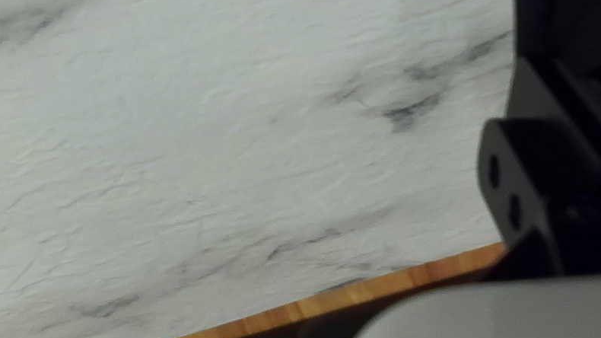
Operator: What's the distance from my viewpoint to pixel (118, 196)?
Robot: 22.6 cm
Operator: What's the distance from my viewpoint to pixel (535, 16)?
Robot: 18.0 cm
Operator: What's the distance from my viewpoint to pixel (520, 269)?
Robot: 11.1 cm
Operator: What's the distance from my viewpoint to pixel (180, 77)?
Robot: 20.1 cm
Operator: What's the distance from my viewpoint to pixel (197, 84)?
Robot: 20.3 cm
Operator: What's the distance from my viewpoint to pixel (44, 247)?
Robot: 23.5 cm
